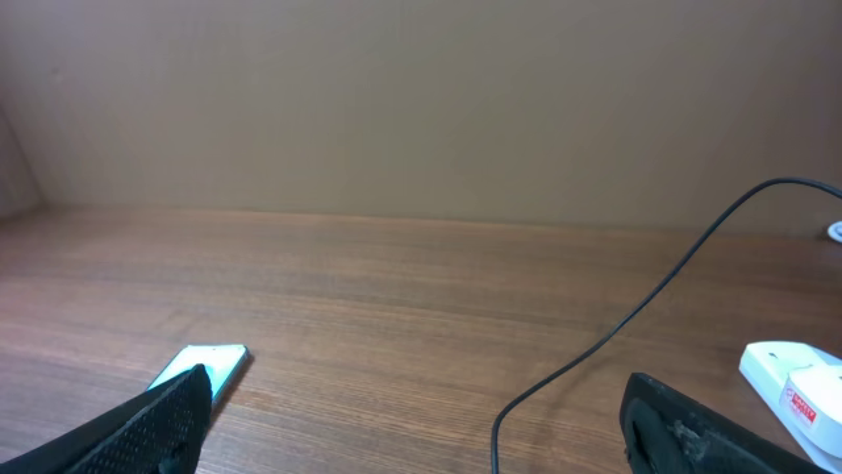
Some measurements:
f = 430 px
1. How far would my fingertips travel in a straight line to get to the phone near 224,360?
Close to 34.1 centimetres.
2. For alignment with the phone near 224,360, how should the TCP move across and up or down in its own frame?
Go 17.3 centimetres left and 18.7 centimetres down.
